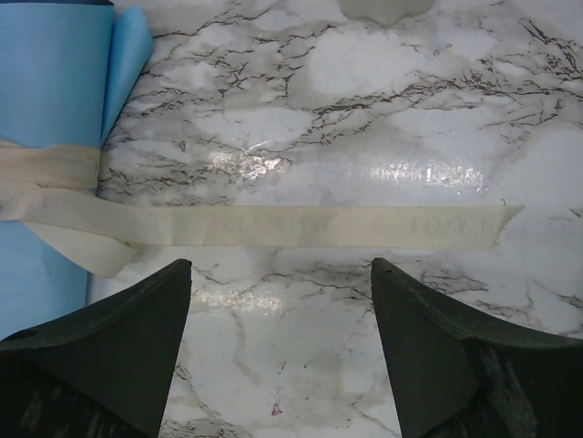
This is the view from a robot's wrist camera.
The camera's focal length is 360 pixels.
**Which border of the image, left or right, is farther from the paper at (61, 55)?**
Right

**From the camera's view, does the beige ribbon at (100, 233) add to the count of things on the gripper's right side?**
No

